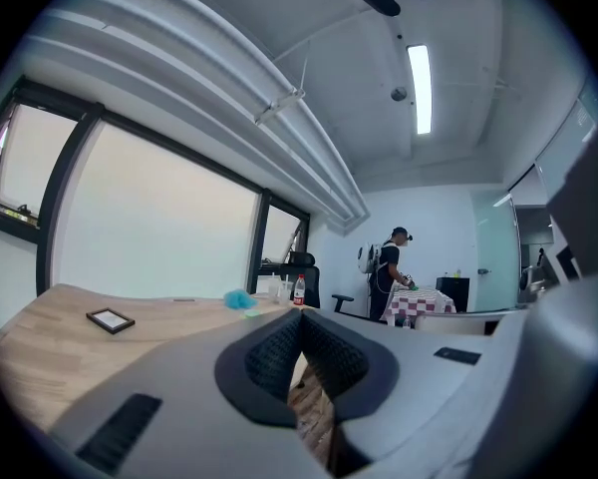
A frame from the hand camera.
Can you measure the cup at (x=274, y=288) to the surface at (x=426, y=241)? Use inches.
104.0in
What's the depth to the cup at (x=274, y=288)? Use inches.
40.4in
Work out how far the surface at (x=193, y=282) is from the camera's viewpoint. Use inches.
41.3in
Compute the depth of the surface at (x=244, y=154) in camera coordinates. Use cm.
102.5cm
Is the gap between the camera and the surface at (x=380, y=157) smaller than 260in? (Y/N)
Y
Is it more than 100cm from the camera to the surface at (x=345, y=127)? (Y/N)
Y
